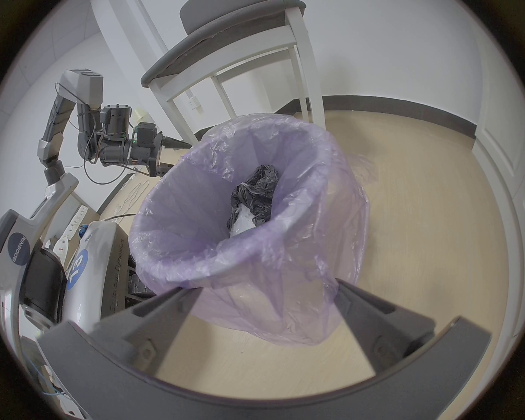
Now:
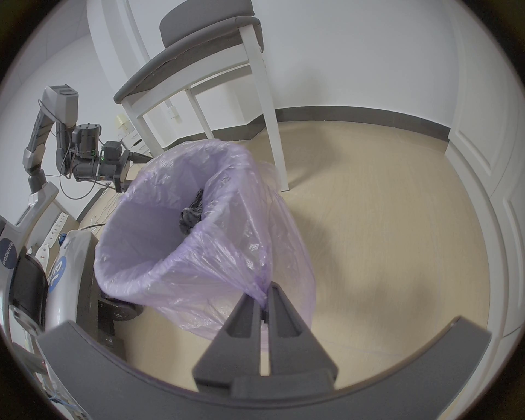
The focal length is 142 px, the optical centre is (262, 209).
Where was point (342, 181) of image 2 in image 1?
[381, 173]
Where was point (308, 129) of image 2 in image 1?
[337, 119]
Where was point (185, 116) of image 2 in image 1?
[207, 107]
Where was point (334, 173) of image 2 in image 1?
[371, 164]
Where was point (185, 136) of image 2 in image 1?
[207, 127]
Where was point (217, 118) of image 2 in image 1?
[244, 106]
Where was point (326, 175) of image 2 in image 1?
[364, 166]
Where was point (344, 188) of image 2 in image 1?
[383, 180]
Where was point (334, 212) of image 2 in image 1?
[376, 204]
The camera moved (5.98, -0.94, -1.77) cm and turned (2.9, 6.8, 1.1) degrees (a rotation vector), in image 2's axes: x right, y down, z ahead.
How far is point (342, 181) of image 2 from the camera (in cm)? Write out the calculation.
Match in image 1: (381, 173)
Lens distortion: too large to triangulate
Estimated depth ≈ 40.1 cm
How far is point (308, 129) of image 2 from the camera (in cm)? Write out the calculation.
Match in image 1: (337, 119)
Lens distortion: too large to triangulate
Estimated depth ≈ 70.5 cm
